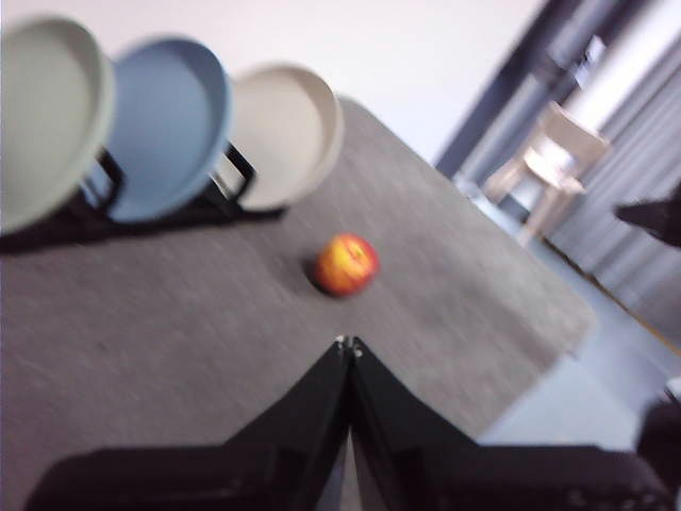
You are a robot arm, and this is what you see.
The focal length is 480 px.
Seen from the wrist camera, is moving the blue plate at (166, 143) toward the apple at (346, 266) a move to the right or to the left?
right
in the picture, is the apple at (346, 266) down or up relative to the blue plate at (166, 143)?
down
